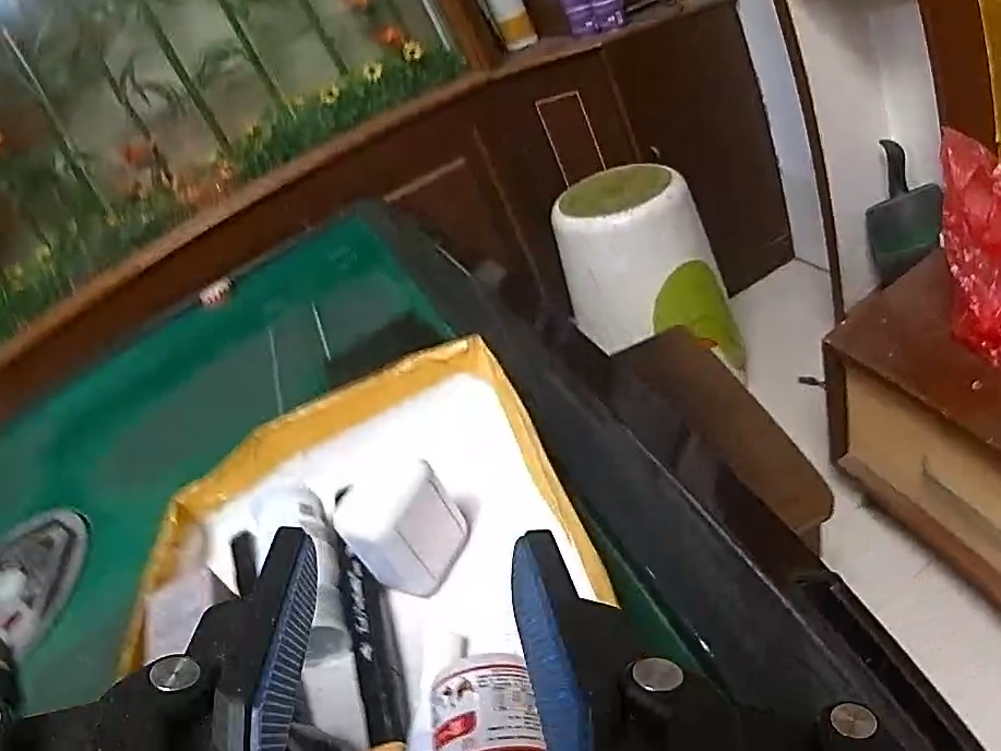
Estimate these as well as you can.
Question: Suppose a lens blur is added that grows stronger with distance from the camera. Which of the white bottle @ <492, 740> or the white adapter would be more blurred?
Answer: the white adapter

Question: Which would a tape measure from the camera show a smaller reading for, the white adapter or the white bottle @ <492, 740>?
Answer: the white bottle

